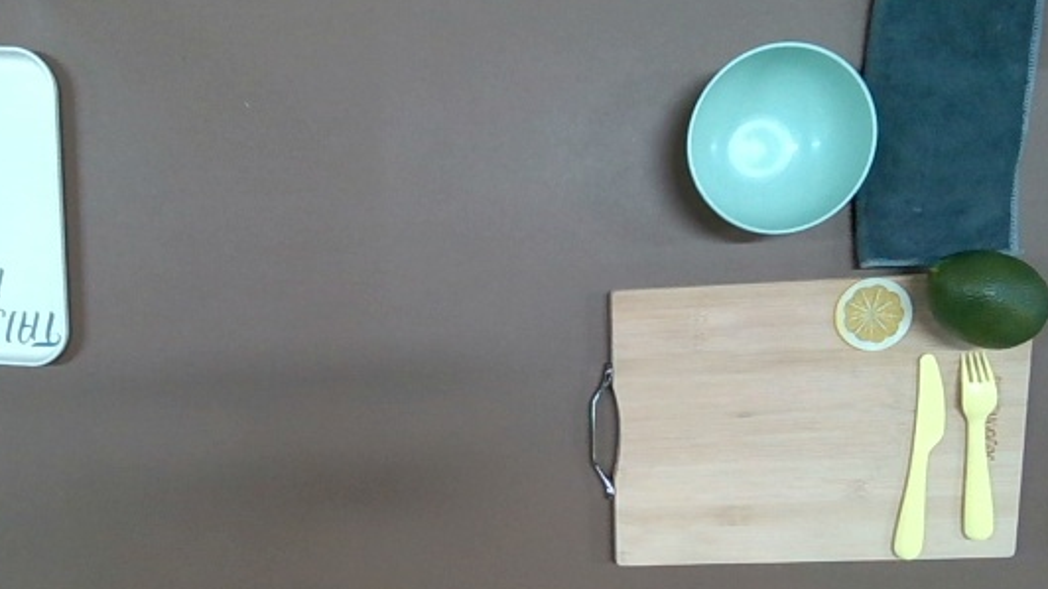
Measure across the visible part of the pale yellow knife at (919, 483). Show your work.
Actual size ≈ 16.6 cm
Edges: (909, 557), (936, 360)
Size in the image = sqrt((936 - 909)^2 + (557 - 360)^2) = 199 px
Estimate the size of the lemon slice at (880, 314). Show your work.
Actual size ≈ 5.8 cm
Edges: (836, 314), (911, 314)
Size in the image = 911 - 836 = 75 px
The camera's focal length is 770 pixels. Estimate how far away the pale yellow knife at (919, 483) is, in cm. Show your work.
Distance = focal length * actual size / size in the image = 770 * 16.6 / 199 = 64.2 cm
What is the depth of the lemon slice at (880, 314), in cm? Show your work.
Distance = focal length * actual size / size in the image = 770 * 5.8 / 75 = 59.5 cm
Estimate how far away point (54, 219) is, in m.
0.65
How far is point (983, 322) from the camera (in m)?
0.55
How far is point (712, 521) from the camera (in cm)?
64.5
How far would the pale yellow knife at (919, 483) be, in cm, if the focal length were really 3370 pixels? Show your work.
Distance = focal length * actual size / size in the image = 3370 * 16.6 / 199 = 281.1 cm
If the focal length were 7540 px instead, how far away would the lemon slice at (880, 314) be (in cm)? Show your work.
Distance = focal length * actual size / size in the image = 7540 * 5.8 / 75 = 583.1 cm
